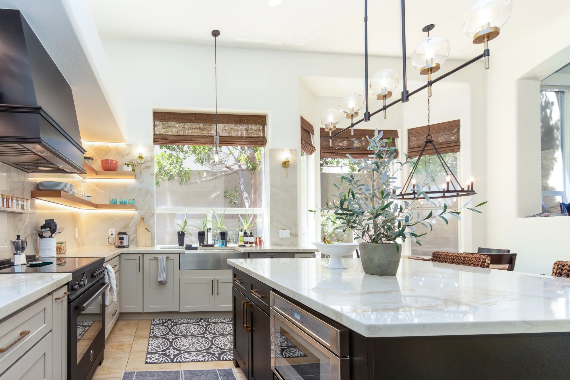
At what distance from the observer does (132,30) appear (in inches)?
204

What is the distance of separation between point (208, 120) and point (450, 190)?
351cm

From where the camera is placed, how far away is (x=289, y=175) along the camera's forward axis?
5.65 m

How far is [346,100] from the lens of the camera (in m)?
3.39

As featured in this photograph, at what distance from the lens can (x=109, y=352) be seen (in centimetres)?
366

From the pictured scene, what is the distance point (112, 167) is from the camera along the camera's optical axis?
17.0 ft

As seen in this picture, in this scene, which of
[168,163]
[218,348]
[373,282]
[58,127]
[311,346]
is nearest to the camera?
[311,346]

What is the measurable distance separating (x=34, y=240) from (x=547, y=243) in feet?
18.3

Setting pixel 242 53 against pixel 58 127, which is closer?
pixel 58 127

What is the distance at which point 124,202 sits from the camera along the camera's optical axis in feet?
17.3

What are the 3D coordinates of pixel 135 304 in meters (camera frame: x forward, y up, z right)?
(4.82, -1.36, -1.78)

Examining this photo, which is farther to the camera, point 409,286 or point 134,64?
point 134,64

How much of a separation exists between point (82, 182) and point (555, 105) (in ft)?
22.5

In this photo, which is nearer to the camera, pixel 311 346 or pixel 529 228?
pixel 311 346

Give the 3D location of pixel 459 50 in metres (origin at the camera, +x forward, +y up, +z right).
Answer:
(5.79, 2.00, 2.49)

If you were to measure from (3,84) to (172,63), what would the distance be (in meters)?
3.48

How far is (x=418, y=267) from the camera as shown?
2424 mm

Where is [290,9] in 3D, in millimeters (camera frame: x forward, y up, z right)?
(4680, 2083, 67)

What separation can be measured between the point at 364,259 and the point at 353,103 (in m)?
1.70

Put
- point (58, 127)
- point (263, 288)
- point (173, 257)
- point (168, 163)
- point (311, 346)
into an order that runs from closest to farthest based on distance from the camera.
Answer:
point (311, 346) < point (263, 288) < point (58, 127) < point (173, 257) < point (168, 163)

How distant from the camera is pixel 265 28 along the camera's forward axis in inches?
202

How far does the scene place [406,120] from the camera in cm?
681

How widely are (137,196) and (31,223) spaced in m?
1.79
